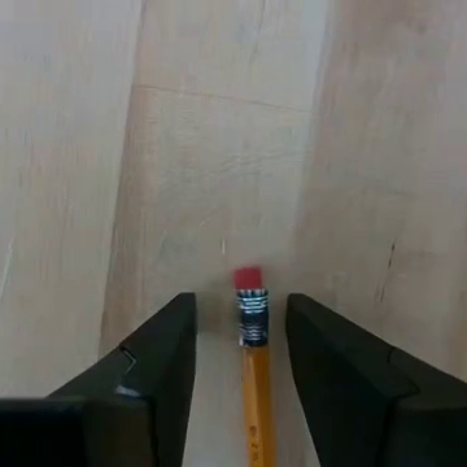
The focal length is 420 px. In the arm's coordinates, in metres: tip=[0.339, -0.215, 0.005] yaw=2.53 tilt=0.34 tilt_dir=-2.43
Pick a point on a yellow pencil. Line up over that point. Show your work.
Yellow pencil: at (254, 378)
Where the gripper would land: (242, 310)
Gap right in the picture ~ 0.003 m
Gap up in the picture ~ -0.017 m
Picture right, in the arm's axes = (cos(yaw), sin(yaw)) = (cos(2.53), sin(2.53)) = (-0.819, 0.574)
Picture up, in the arm's axes = (-sin(yaw), cos(yaw)) = (-0.574, -0.819)
Move = gap right * picture right + gap up * picture up = 0.003 * (-0.819, 0.574) + (-0.017) * (-0.574, -0.819) = (0.007, 0.016) m
Goal = tip + move = (0.339, -0.215) + (0.007, 0.016) = (0.346, -0.199) m
Distance to move = sqrt(0.007**2 + 0.016**2) = 0.017 m
Lined up before the move (within 0.02 m)? 0.017 < 0.02, so yes
